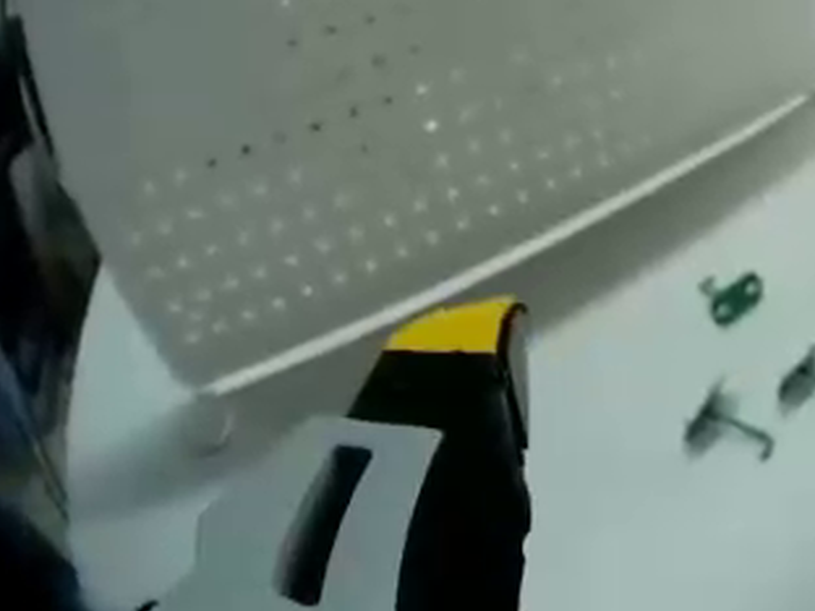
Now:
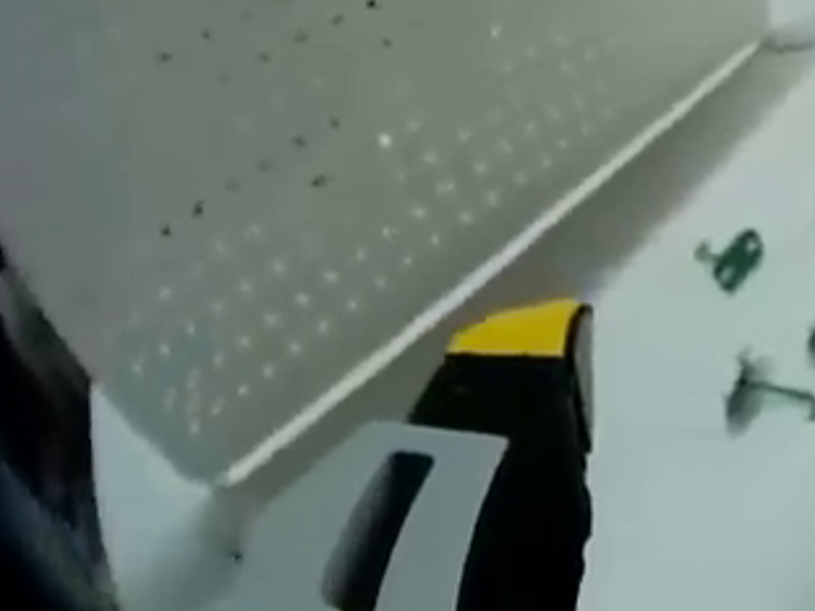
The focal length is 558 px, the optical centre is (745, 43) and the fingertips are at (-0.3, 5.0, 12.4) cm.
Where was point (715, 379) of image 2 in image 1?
[684, 405]
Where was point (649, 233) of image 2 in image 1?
[661, 259]
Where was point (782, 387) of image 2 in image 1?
[743, 424]
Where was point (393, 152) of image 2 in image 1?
[437, 137]
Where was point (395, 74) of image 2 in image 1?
[448, 66]
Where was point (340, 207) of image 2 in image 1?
[378, 176]
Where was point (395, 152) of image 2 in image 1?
[439, 137]
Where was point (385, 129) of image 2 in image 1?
[433, 114]
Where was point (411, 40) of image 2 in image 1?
[467, 38]
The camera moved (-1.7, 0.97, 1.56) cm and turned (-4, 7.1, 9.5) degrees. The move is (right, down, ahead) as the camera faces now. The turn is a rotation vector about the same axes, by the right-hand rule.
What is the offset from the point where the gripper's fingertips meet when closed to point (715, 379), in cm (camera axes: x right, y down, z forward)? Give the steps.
Match in image 1: (684, 405)
Lens distortion: too large to triangulate
Estimated depth ~ 24.4 cm
Right of the camera ~ -1.5 cm
Down from the camera ~ 17.0 cm
From the fingertips = (right, down, depth) - fingertips = (-1.5, 17.0, 24.4) - (-0.3, 5.0, 12.4) = (-1.2, 12.0, 12.0) cm
Is that point where the fingertips would close? no
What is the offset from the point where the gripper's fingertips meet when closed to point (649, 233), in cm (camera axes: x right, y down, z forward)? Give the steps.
Match in image 1: (661, 259)
Lens distortion: too large to triangulate
Estimated depth ~ 36.5 cm
Right of the camera ~ -6.6 cm
Down from the camera ~ 13.1 cm
From the fingertips = (right, down, depth) - fingertips = (-6.6, 13.1, 36.5) - (-0.3, 5.0, 12.4) = (-6.3, 8.1, 24.1) cm
Is that point where the fingertips would close? no
